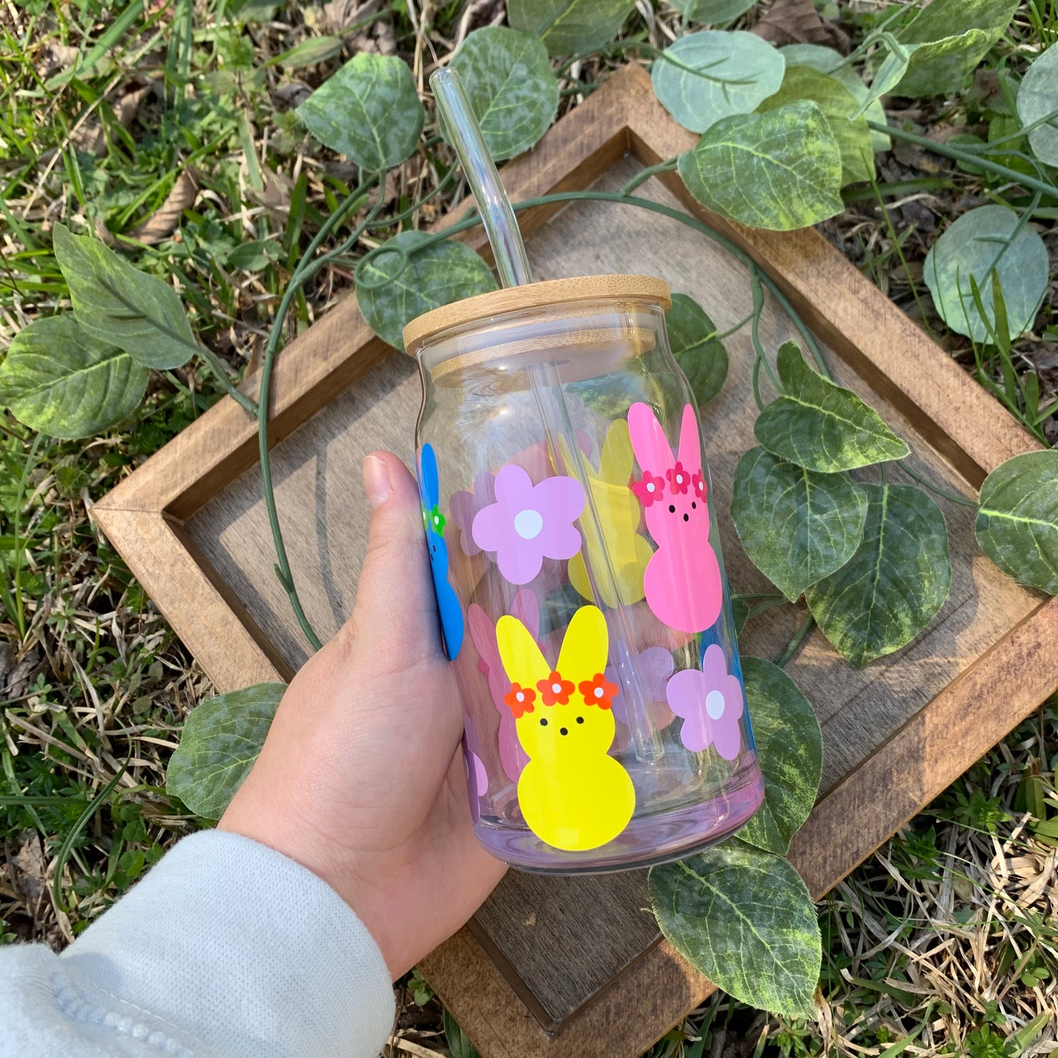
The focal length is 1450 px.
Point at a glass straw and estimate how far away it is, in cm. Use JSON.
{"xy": [541, 380], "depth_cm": 36.4}
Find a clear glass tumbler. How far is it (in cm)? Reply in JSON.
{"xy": [582, 575], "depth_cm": 35.9}
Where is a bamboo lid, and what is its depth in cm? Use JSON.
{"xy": [535, 301], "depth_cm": 34.3}
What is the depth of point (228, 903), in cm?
36.9
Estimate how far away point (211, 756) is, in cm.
42.4
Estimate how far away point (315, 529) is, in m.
0.46
